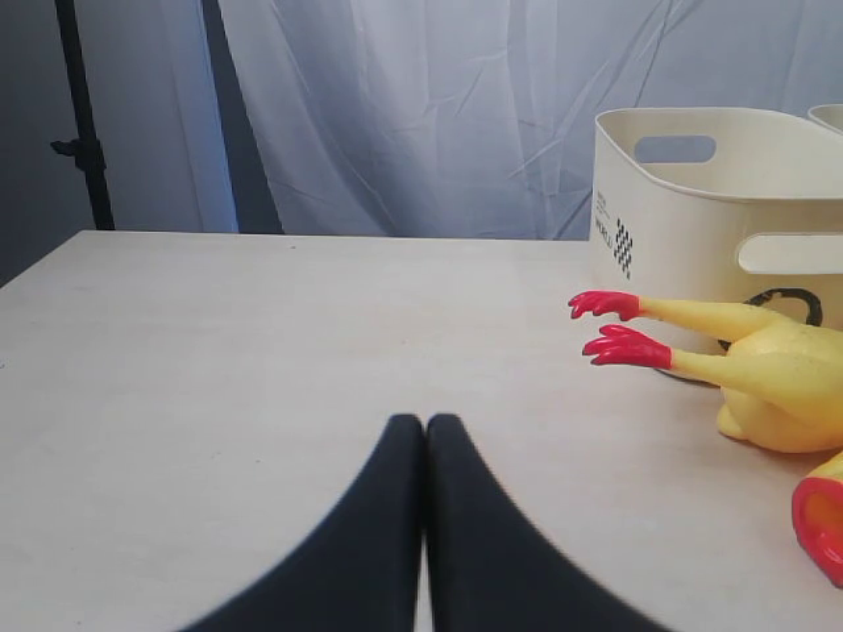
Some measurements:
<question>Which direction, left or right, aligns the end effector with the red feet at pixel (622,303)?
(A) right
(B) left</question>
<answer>A</answer>
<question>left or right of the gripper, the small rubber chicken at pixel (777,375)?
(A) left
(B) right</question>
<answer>B</answer>
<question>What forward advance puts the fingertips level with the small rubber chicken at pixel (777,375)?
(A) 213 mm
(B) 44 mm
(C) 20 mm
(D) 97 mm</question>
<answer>A</answer>
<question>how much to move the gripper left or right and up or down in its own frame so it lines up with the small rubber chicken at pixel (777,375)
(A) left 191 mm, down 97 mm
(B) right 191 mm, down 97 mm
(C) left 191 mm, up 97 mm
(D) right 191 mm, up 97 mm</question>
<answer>B</answer>
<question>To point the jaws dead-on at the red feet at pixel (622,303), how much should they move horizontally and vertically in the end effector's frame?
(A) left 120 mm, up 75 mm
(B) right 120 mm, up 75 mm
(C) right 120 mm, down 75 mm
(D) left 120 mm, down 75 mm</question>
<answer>C</answer>
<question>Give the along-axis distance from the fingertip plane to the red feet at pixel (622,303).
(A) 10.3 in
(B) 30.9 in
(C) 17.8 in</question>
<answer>A</answer>
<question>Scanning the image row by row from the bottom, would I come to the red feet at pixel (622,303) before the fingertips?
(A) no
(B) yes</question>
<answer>A</answer>
